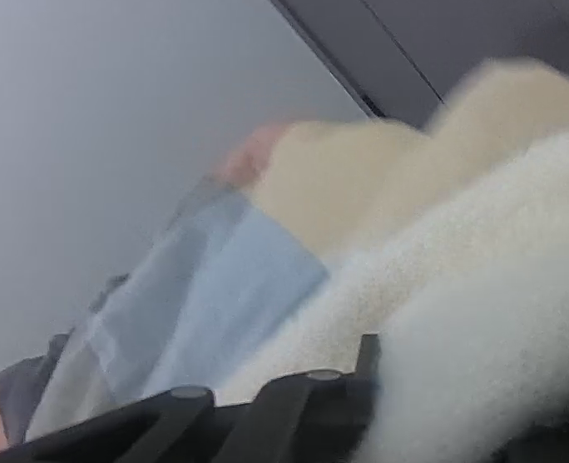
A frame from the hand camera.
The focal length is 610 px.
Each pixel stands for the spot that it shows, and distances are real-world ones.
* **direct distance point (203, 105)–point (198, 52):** 13 cm
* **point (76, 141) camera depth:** 142 cm
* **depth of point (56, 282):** 147 cm
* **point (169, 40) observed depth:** 143 cm
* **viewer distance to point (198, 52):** 145 cm
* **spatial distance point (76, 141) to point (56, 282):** 35 cm
